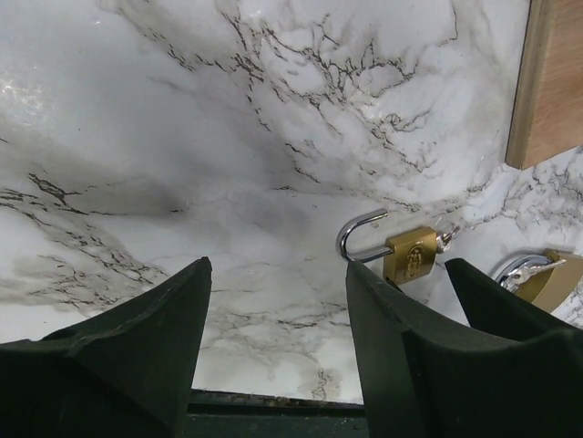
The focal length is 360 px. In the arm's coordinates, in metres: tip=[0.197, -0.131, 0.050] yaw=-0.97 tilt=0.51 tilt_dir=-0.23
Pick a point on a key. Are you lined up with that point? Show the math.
Key: pixel (523, 274)
Going straight down, the gripper lands at: (251, 223)
Error right in the image ≈ 0.230 m
Error up in the image ≈ -0.099 m
Image right, in the arm's axes = (cos(yaw), sin(yaw)) = (cos(-0.97), sin(-0.97)) = (0.565, -0.825)
Image up, in the arm's axes = (-sin(yaw), cos(yaw)) = (0.825, 0.565)
Move = error right × image right + error up × image up = 0.230 × (0.565, -0.825) + (-0.099) × (0.825, 0.565) = (0.048, -0.246) m
Target = tip + move = (0.197, -0.131) + (0.048, -0.246) = (0.245, -0.377) m
Distance to move = √(0.048² + (-0.246)²) = 0.251 m
Lined up (within 0.02 m)? 0.251 ≥ 0.02, so no
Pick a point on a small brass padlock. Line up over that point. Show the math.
Small brass padlock: pixel (410, 251)
Going straight down, the gripper lands at: (251, 223)
Error right in the image ≈ 0.096 m
Error up in the image ≈ -0.037 m
Image right, in the arm's axes = (cos(yaw), sin(yaw)) = (cos(-0.97), sin(-0.97)) = (0.565, -0.825)
Image up, in the arm's axes = (-sin(yaw), cos(yaw)) = (0.825, 0.565)
Move = error right × image right + error up × image up = 0.096 × (0.565, -0.825) + (-0.037) × (0.825, 0.565) = (0.024, -0.100) m
Target = tip + move = (0.197, -0.131) + (0.024, -0.100) = (0.221, -0.231) m
Distance to move = √(0.024² + (-0.100)²) = 0.103 m
Lined up already (within 0.02 m)? 0.103 ≥ 0.02, so no
